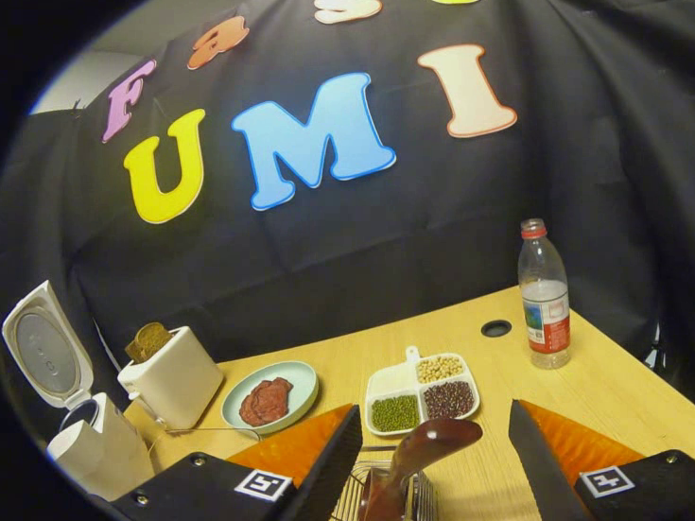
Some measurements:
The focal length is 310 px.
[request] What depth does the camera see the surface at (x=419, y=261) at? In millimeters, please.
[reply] around 637 millimeters
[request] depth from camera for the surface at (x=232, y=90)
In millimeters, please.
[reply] around 635 millimeters
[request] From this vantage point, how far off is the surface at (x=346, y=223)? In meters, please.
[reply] around 0.650 meters
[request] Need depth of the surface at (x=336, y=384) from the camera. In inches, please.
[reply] around 18.8 inches
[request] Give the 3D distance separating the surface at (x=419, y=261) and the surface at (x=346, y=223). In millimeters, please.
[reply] around 182 millimeters
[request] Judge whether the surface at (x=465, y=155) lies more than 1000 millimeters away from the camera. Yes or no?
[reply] no
